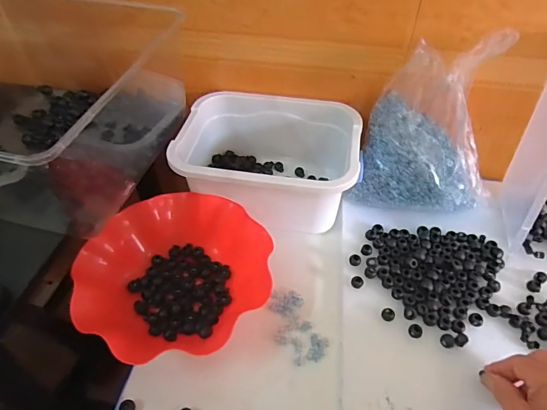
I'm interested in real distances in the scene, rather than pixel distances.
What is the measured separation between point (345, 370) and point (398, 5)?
1.470ft

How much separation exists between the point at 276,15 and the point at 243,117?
15.8 cm

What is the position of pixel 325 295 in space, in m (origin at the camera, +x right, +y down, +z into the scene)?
(0.068, 0.118, 0.503)

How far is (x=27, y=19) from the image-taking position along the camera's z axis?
1.991ft

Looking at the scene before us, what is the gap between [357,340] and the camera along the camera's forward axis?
45.7 centimetres

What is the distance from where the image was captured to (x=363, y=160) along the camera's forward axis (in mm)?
566

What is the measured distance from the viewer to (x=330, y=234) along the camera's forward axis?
1.876ft

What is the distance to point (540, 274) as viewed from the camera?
503 mm

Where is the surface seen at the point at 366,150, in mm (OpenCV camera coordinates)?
(136, -80, 568)

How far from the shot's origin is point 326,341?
460mm

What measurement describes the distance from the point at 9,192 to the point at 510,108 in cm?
67.0

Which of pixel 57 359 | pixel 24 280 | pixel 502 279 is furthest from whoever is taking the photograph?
pixel 57 359

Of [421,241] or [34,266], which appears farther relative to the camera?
[421,241]

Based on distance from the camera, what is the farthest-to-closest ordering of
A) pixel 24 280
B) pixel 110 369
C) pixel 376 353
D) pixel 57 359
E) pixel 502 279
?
1. pixel 110 369
2. pixel 57 359
3. pixel 502 279
4. pixel 376 353
5. pixel 24 280

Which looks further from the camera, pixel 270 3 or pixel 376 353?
pixel 270 3

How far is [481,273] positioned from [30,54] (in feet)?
2.428

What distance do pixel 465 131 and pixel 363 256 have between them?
0.759ft

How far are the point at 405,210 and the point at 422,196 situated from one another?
0.041 meters

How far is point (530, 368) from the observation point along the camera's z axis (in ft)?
1.181

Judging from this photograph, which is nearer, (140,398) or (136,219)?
(140,398)

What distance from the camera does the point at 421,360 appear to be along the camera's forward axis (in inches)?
17.13

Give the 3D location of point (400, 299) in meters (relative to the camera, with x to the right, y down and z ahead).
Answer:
(0.159, 0.118, 0.485)

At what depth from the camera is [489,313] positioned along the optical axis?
46.8cm
